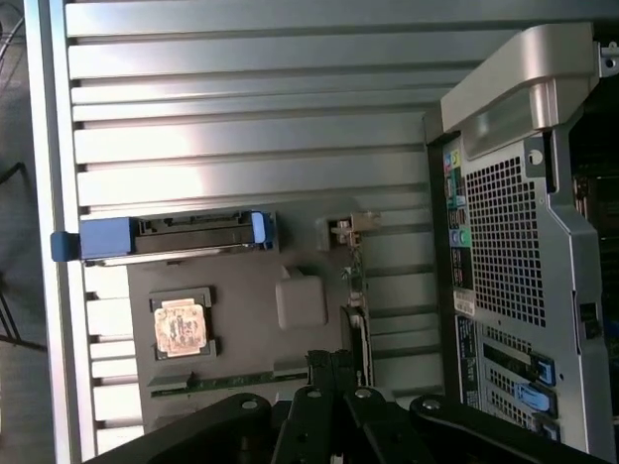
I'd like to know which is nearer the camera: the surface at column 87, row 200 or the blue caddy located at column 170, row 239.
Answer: blue caddy located at column 170, row 239
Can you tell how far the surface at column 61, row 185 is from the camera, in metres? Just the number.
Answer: 0.361
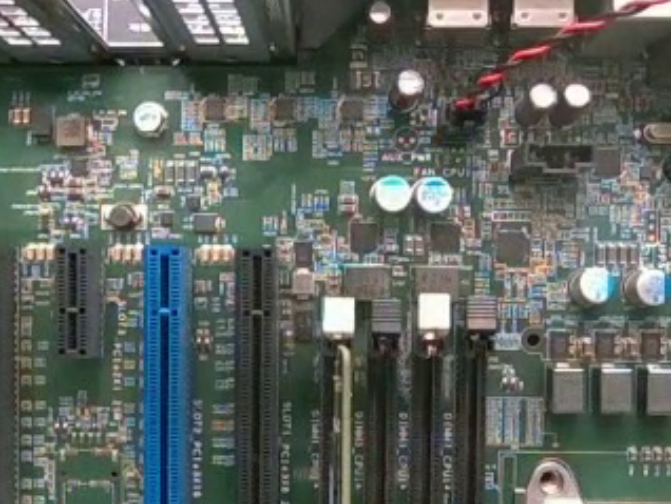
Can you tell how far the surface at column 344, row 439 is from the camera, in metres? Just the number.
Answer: 0.186
